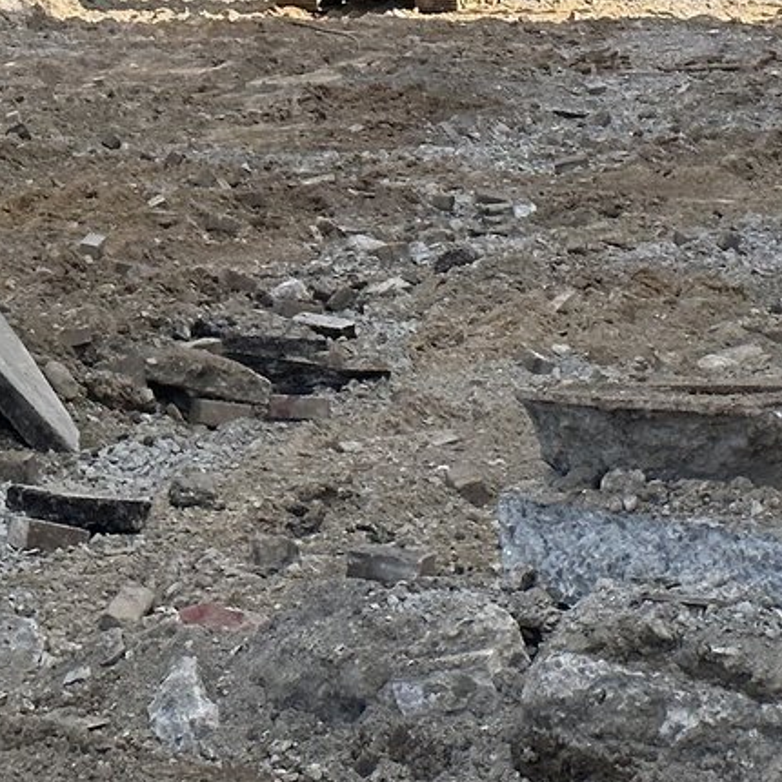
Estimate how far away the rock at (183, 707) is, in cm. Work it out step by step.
Opposite edges: (184, 653), (184, 751)
Physical size ≈ 24.4 cm
Apparent size = 751 − 653 = 98 px
Focal length ≈ 2880 px
Depth = focal length × physical size ÷ apparent size = 2880 × 24.4 ÷ 98 = 717.1 cm
